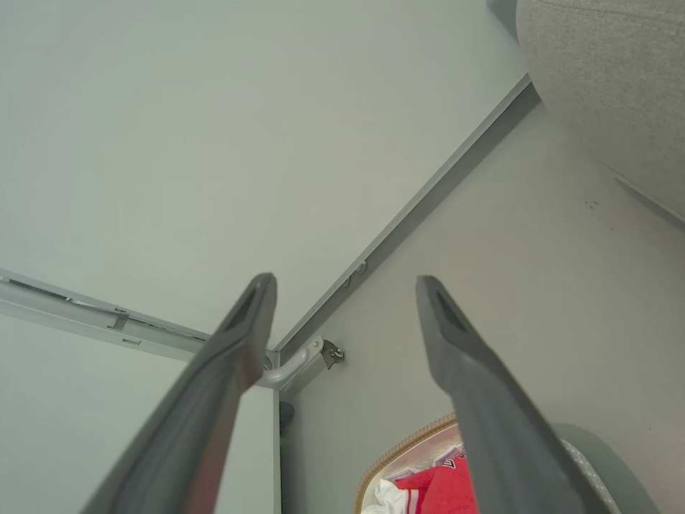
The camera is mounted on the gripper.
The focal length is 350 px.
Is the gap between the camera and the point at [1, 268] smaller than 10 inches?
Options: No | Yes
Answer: No
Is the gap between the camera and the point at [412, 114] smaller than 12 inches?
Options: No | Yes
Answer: No
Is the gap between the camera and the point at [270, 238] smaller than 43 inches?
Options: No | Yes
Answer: Yes
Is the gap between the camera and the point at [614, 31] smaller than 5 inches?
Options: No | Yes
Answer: No
